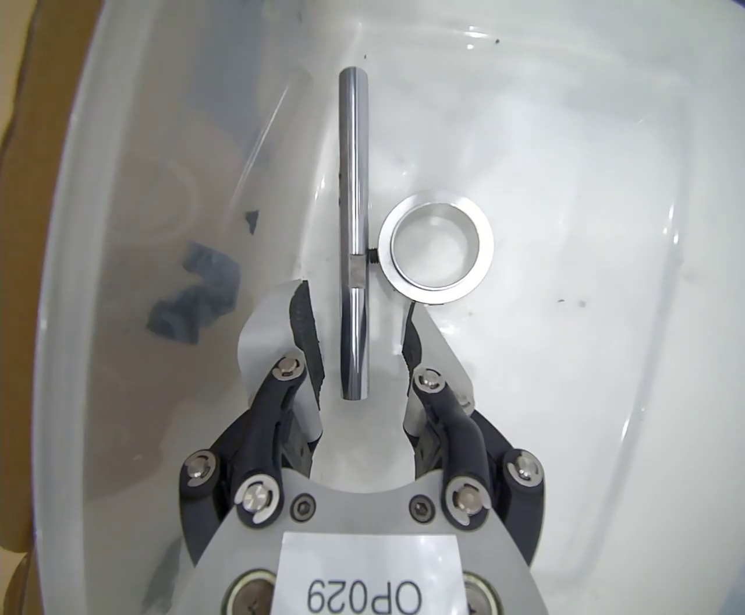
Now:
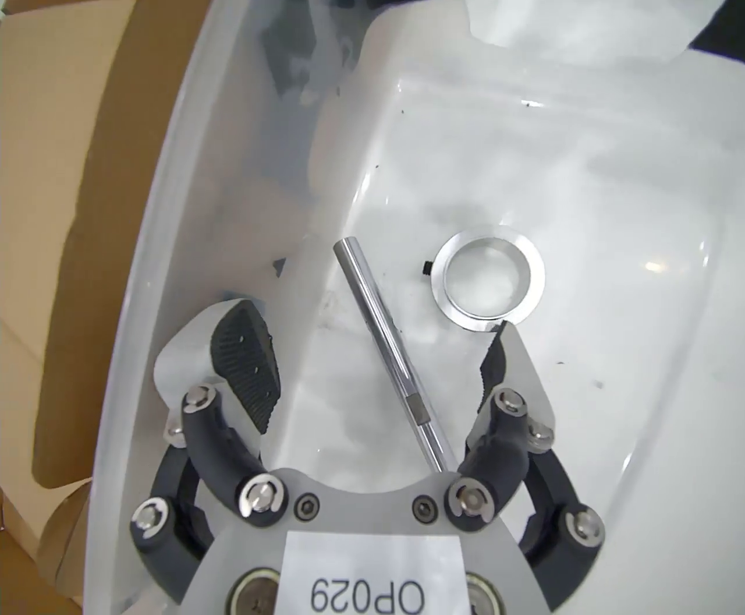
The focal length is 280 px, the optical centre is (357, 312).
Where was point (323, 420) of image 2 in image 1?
hidden
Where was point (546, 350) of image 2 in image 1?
[505, 311]
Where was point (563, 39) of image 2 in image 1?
out of view
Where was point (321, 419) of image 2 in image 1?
hidden
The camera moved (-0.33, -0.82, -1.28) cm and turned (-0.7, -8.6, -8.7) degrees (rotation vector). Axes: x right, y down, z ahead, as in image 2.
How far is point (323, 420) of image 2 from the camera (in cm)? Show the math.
Same point in image 1: hidden, so can't triangulate
Depth by eye ≈ 15.2 cm
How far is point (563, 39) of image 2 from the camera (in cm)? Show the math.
Same point in image 1: out of view, so can't triangulate
Depth by eye ≈ 12.6 cm
